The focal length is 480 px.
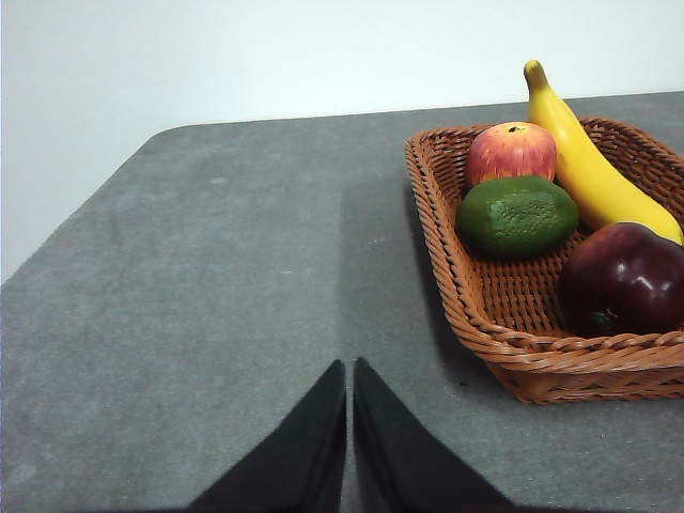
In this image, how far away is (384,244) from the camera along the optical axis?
0.399 m

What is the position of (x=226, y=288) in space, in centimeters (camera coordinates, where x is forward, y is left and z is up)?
(36.1, 9.2, -2.3)

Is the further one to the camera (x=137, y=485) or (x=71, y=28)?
(x=71, y=28)

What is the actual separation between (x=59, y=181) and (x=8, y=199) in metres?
0.090

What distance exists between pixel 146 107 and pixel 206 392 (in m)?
0.545

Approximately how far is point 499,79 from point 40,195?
27.90 inches

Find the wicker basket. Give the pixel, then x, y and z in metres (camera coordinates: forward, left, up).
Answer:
(470,311), at (0.224, -0.056, -0.025)

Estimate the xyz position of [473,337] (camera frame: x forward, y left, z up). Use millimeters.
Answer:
(212, -54, -35)

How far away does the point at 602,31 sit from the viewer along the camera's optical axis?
65.9 cm

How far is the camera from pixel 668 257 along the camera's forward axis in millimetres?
242

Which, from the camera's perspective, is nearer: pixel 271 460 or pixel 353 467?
pixel 271 460

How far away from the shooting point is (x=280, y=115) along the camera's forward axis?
705 millimetres

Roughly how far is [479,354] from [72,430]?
0.215 metres

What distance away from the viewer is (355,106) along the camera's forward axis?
703mm

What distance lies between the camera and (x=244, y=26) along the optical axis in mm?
638

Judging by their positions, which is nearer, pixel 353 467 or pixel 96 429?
pixel 353 467

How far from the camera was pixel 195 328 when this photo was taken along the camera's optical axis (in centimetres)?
32.3

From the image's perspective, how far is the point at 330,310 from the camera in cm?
33.0
